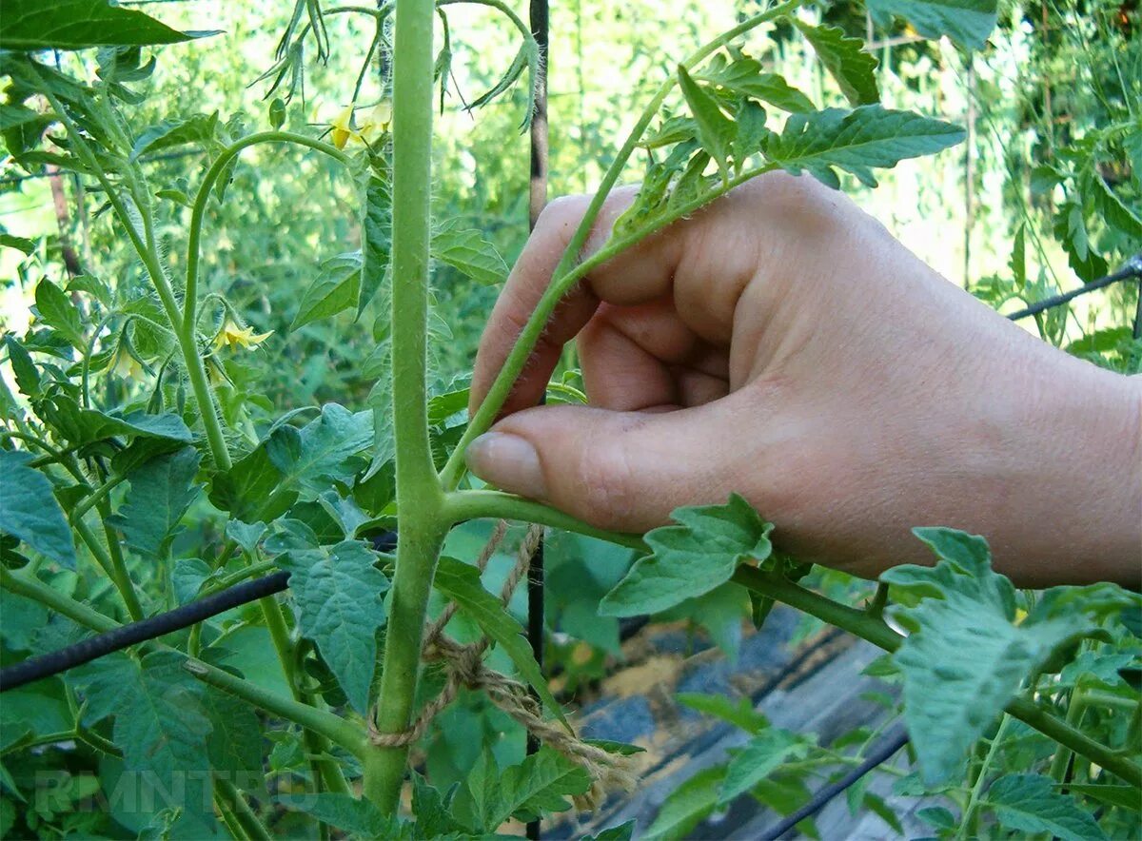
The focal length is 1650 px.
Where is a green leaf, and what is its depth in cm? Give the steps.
Pixel: (963, 647)
Edge pixels: (952, 775), (972, 536)
Span in the image = √((972 − 952)² + (775 − 536)²) = 240 px
Actual span ≈ 5.5 cm
Depth = focal length × actual span / span in the image = 1650 × 5.5 / 240 = 37.8 cm
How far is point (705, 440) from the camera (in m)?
0.489
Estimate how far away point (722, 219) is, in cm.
49.1
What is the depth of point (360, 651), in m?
0.445
